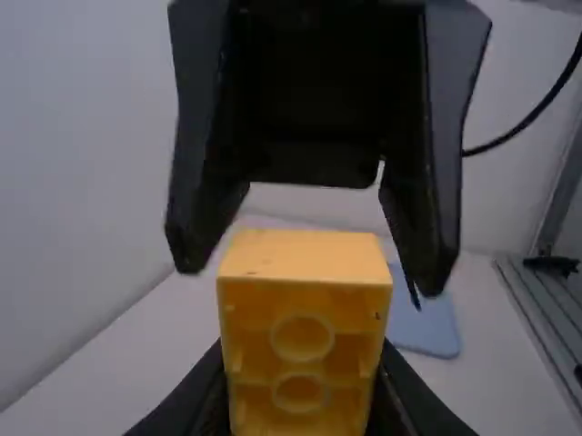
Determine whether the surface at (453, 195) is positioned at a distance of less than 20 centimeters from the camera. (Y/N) Y.
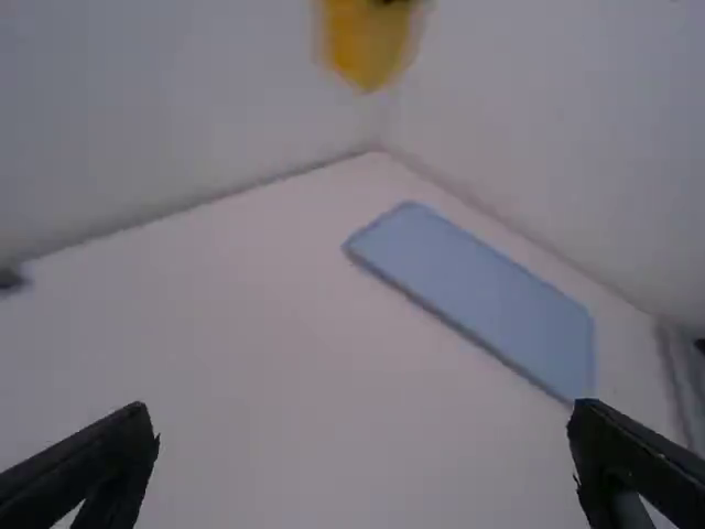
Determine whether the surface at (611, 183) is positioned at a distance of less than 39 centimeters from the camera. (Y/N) N.
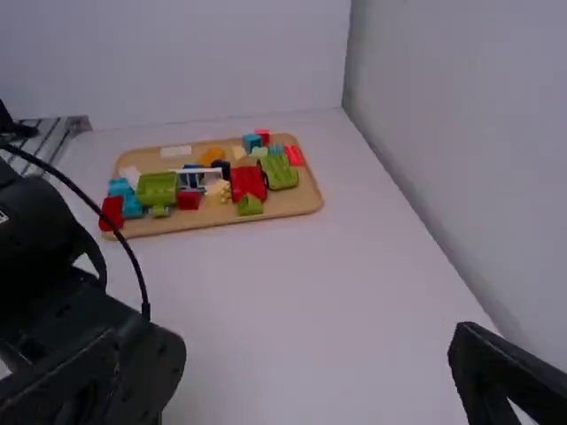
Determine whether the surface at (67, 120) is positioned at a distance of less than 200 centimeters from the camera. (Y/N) Y.
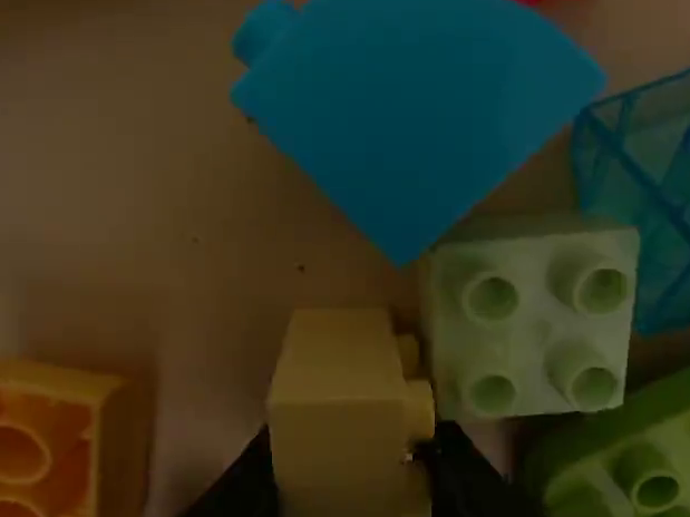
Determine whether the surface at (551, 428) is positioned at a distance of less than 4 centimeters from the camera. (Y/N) N.
